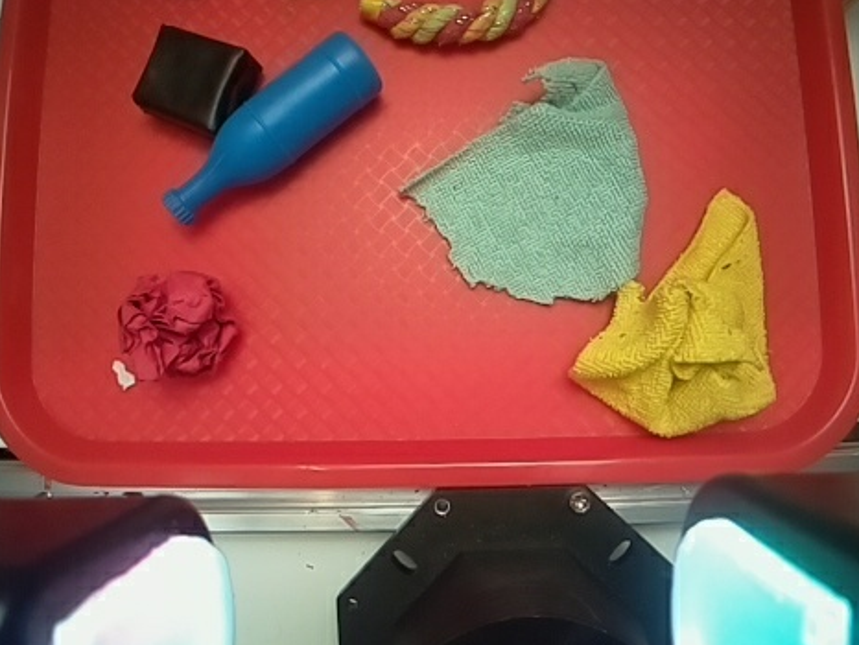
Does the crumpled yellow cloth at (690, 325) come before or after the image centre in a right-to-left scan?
before
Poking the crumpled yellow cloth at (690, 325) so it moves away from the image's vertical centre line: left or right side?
left
